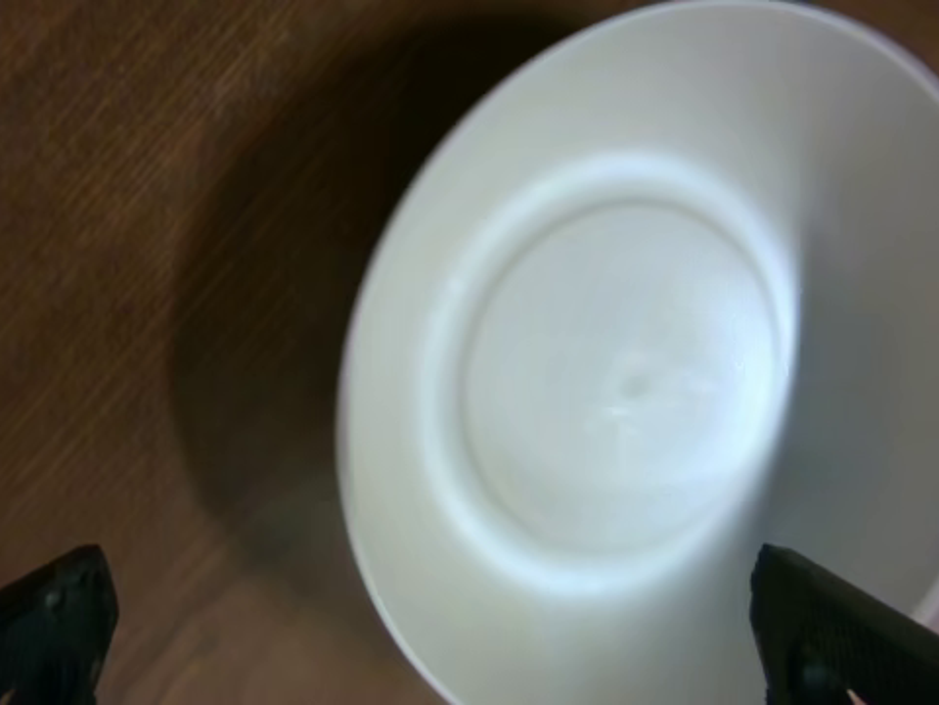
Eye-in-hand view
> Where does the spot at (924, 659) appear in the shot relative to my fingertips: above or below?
The spot at (924, 659) appears below the fingertips in the shot.
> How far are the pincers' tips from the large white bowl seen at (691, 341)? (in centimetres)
The gap is 15.3 cm.
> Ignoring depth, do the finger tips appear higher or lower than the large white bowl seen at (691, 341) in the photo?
In the photo, the finger tips appear lower than the large white bowl seen at (691, 341).
